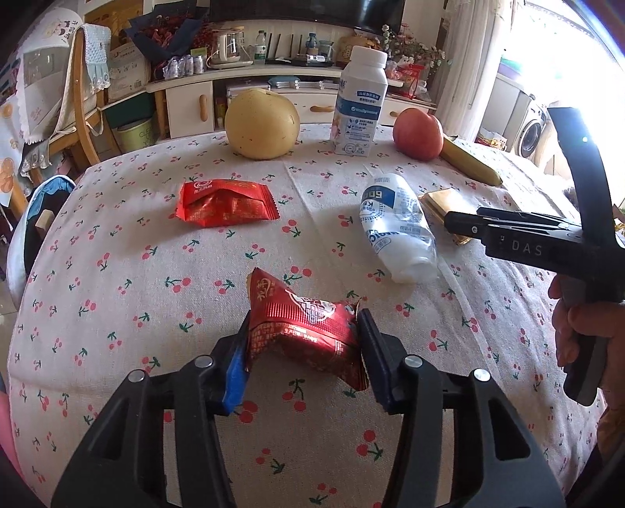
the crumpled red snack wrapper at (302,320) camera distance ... 3.7 inches
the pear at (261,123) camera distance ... 7.9 inches
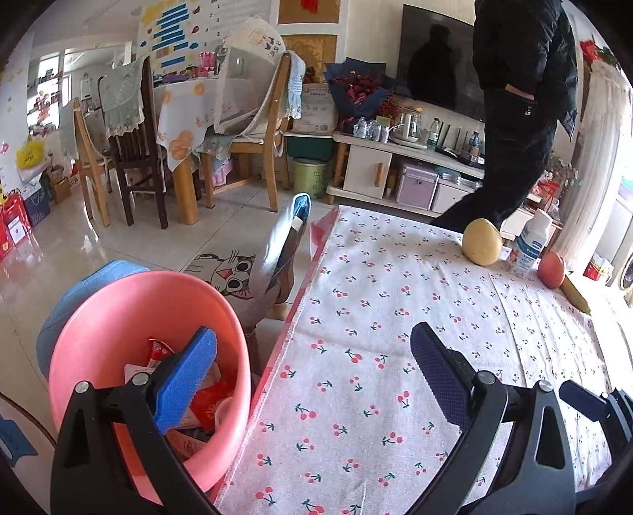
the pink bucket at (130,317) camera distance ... 8.8 inches
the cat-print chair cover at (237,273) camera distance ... 22.7 inches
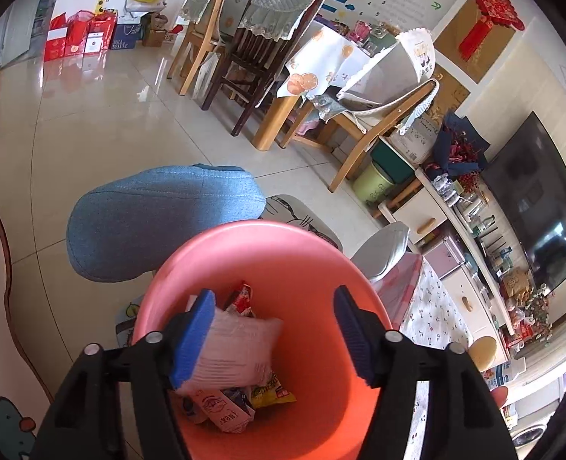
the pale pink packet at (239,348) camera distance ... 8.6 inches
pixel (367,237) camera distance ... 50.7 inches
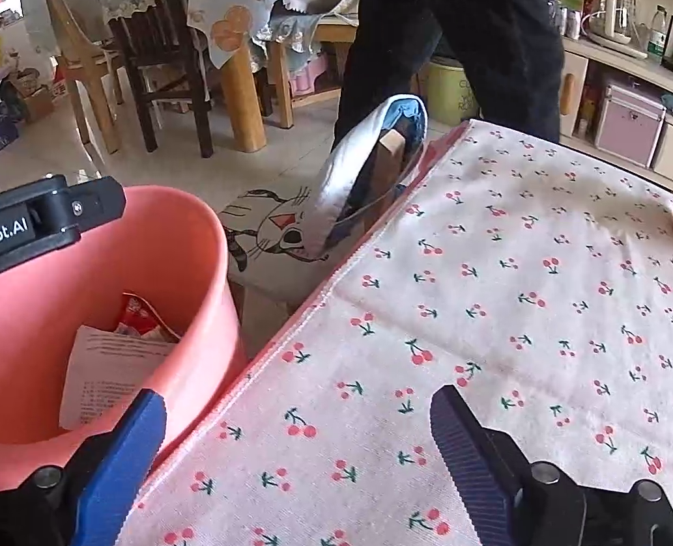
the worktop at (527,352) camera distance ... 8.2 inches
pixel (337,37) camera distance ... 44.8 inches
